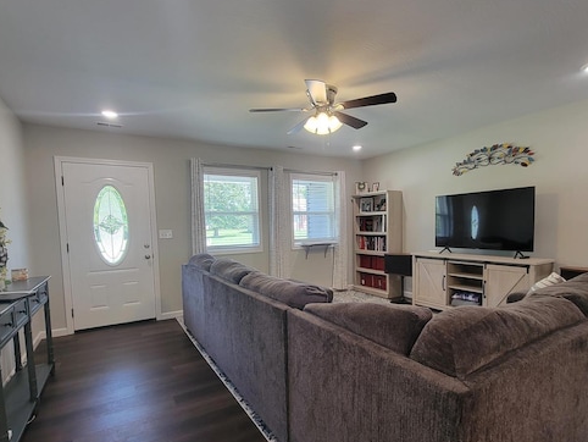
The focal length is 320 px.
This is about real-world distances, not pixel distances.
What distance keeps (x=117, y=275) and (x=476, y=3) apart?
14.5 feet

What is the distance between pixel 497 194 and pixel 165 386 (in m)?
4.07

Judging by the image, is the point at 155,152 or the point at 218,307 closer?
the point at 218,307

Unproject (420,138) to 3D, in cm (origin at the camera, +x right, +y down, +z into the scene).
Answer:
(185, -118, 473)

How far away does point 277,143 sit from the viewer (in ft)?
15.8

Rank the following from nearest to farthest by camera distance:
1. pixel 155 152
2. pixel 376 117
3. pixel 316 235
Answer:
pixel 376 117, pixel 155 152, pixel 316 235

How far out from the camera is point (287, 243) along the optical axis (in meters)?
5.34

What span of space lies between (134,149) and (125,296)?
1.90 metres

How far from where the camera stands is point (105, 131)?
4.14 meters

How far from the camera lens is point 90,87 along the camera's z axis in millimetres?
2907

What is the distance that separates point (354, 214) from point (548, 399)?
5.03 meters

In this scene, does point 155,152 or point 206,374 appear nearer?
point 206,374

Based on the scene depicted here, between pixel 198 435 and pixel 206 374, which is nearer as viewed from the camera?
pixel 198 435

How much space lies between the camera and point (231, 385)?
249cm

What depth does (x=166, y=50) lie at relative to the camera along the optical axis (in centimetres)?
234

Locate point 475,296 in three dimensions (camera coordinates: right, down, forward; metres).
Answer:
(2.29, 0.95, 3.91)

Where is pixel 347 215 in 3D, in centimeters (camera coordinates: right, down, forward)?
(98, -8, 587)

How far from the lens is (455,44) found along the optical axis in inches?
89.8

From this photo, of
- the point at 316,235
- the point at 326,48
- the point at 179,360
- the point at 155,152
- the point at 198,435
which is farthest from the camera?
the point at 316,235

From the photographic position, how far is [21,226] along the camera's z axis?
11.2ft

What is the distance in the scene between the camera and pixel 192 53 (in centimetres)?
238

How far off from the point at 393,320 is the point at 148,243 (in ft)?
12.9

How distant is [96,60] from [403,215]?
4490 millimetres
